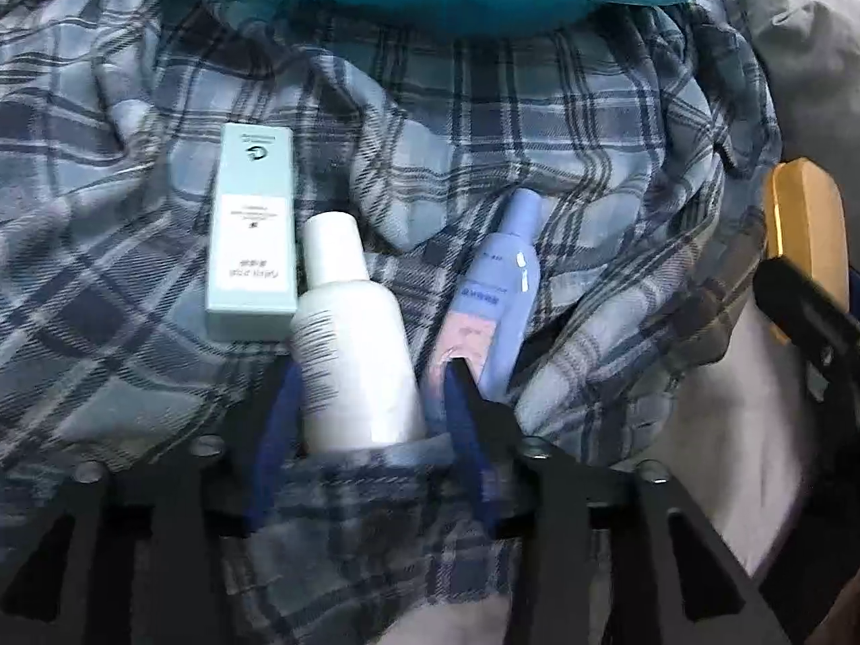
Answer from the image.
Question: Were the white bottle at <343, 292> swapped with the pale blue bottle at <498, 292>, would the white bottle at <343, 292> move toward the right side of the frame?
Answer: yes

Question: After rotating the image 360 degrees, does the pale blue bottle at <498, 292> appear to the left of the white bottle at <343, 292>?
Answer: no

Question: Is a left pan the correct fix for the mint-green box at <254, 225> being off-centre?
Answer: yes

